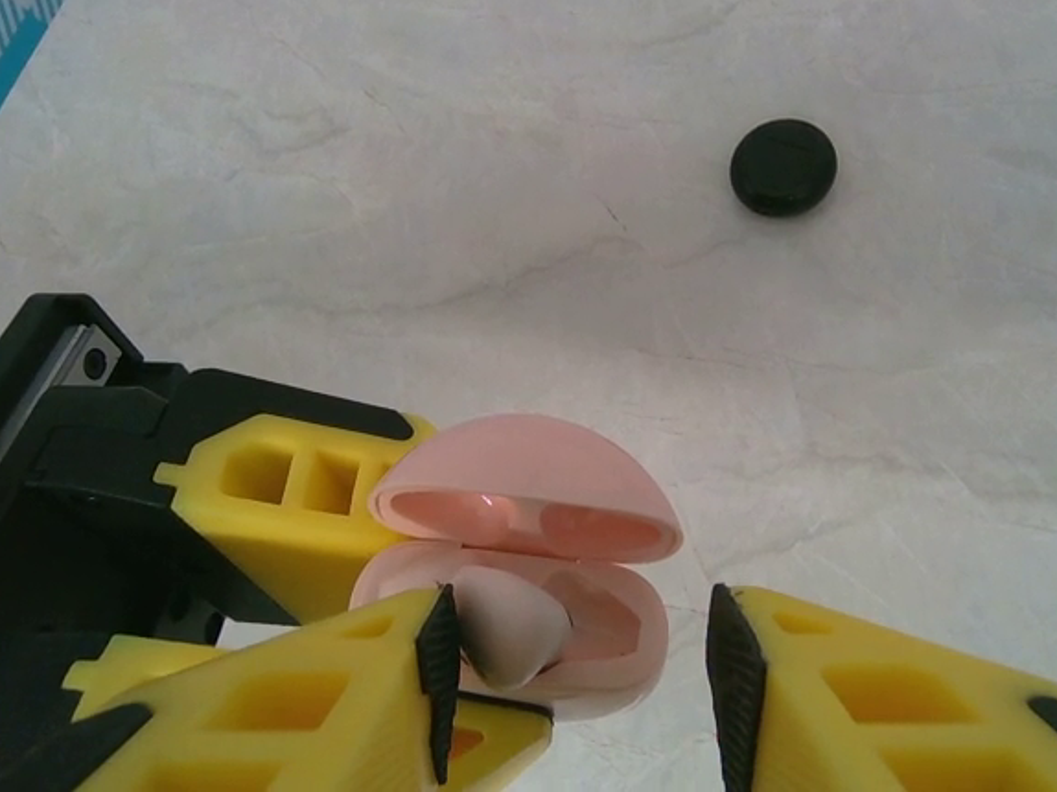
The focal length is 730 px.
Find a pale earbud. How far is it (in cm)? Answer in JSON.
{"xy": [516, 630], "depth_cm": 10.2}
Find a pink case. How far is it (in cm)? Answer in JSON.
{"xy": [529, 496], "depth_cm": 10.2}
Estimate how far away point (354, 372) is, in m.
0.394
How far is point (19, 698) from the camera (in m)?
0.111
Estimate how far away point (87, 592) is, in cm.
12.6
